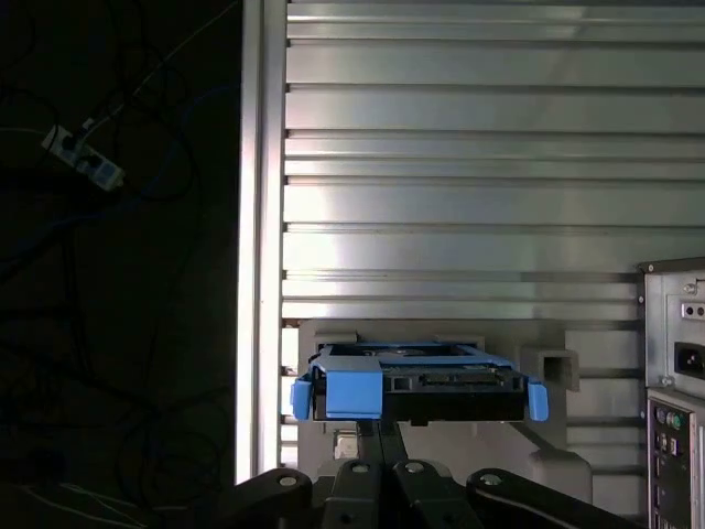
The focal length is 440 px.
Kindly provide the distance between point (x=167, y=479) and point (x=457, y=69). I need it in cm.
125.7 cm
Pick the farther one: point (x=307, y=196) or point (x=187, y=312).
Point (x=187, y=312)
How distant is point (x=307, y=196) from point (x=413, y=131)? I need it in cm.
10.5 cm
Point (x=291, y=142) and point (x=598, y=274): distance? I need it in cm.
28.1 cm
